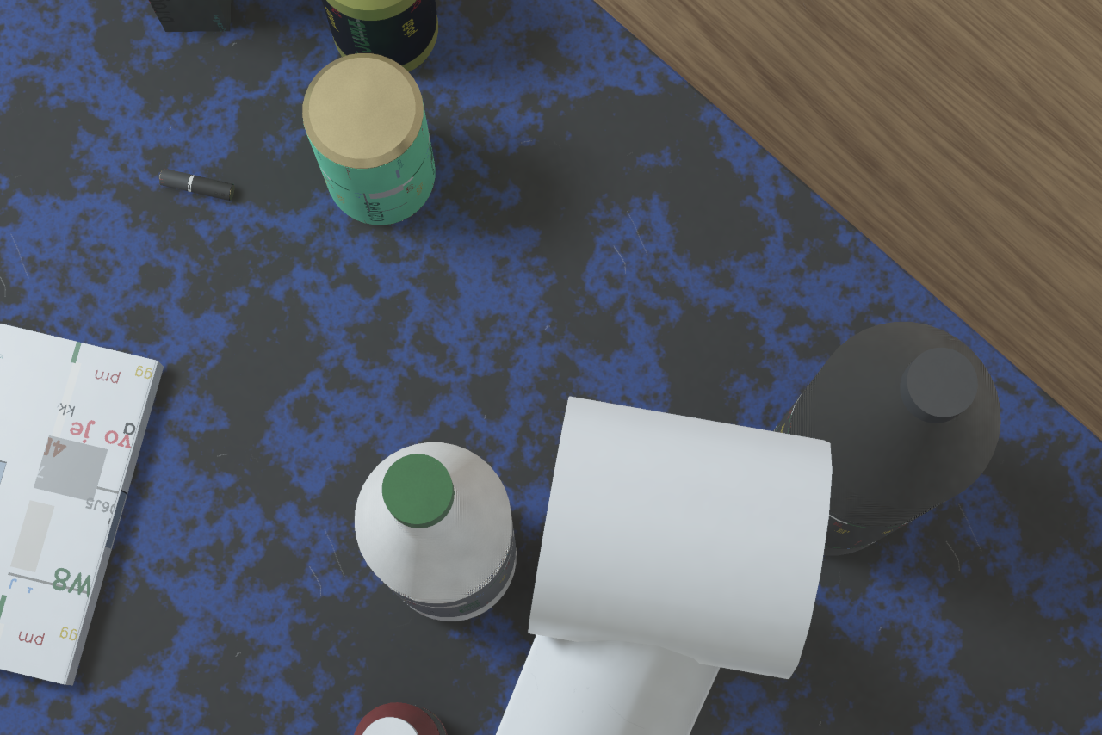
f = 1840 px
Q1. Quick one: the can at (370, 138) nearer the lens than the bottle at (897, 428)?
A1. No

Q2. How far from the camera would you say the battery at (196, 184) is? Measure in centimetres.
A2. 110.4

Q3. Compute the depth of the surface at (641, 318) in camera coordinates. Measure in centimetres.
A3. 110.0

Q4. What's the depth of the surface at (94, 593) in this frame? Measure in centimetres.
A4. 105.6

